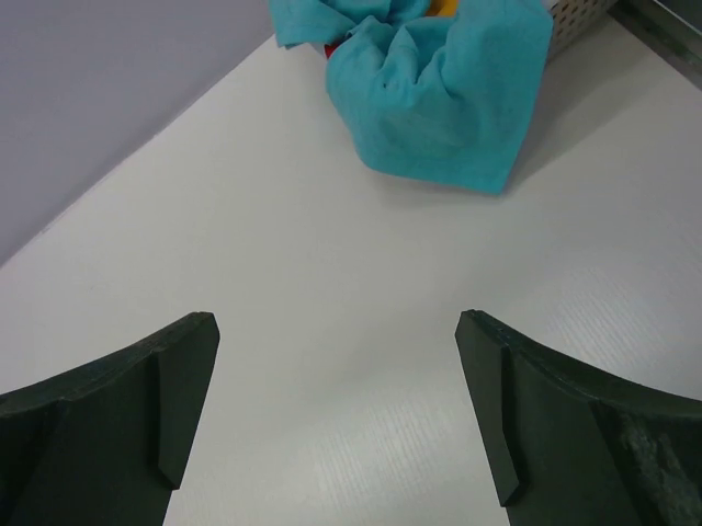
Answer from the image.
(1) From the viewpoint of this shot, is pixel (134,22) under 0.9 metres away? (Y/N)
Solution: Y
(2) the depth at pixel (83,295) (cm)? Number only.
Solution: 58.6
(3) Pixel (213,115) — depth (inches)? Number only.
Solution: 22.6
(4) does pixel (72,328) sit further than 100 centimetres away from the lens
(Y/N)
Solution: N
